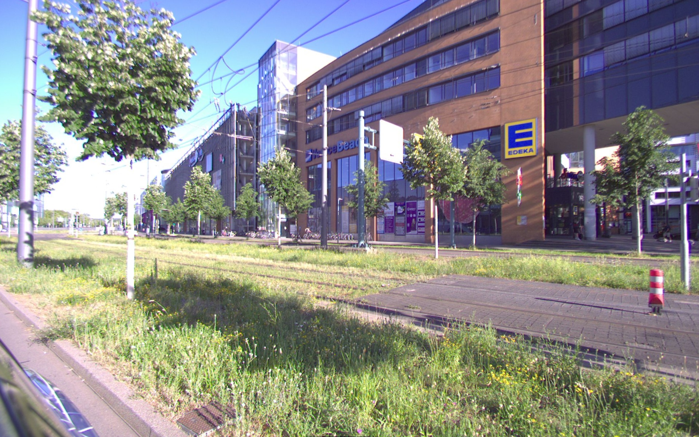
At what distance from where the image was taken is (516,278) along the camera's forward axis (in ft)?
37.1

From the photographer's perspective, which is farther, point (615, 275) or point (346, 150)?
point (346, 150)

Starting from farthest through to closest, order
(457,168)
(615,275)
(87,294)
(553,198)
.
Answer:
(553,198) > (457,168) > (615,275) > (87,294)

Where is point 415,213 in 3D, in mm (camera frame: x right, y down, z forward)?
(7478, -347, 38285)

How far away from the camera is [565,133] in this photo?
32.7m

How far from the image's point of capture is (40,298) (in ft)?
21.7

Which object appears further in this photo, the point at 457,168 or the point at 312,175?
the point at 312,175

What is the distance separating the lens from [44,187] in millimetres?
14139

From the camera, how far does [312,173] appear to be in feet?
182

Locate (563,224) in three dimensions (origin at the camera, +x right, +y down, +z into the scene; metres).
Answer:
(20.13, 0.69, 33.40)

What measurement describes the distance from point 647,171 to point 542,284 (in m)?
15.9

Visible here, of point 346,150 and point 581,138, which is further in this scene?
point 346,150

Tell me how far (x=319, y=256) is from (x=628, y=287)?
12.4 meters

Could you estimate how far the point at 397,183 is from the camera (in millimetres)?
39899

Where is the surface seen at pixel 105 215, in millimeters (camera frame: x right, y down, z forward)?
(-35973, -220, 54642)

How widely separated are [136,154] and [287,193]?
16749 millimetres

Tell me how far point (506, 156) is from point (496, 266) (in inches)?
818

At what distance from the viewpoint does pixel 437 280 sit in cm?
1118

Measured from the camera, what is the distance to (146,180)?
41361mm

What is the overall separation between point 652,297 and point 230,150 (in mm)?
69585

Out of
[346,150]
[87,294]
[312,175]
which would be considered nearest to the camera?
[87,294]

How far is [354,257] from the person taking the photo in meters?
16.9

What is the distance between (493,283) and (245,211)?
39.8 metres
